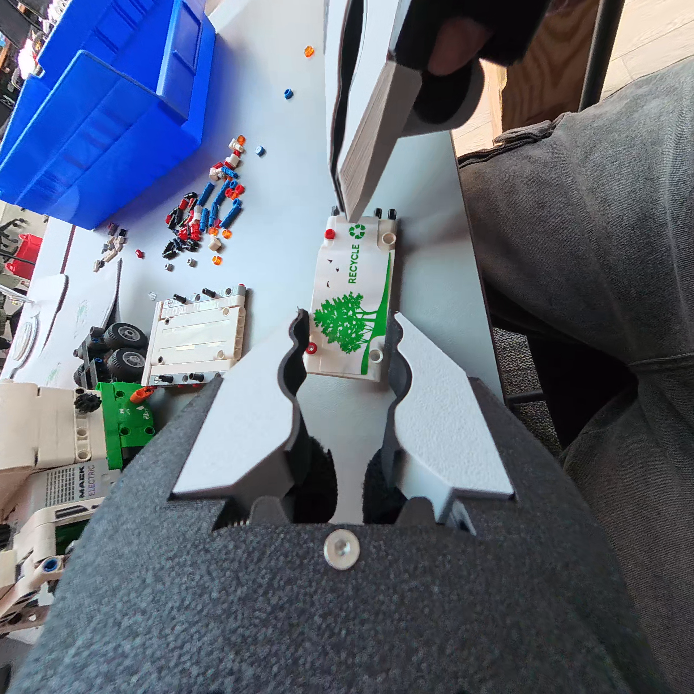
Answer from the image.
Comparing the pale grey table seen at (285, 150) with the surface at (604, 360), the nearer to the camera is the pale grey table seen at (285, 150).
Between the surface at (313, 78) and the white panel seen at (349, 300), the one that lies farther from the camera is the surface at (313, 78).
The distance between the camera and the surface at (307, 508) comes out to 146 mm.
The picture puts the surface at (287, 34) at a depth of 277 mm.
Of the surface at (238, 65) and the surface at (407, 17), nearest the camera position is the surface at (407, 17).
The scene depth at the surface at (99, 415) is 199 mm.
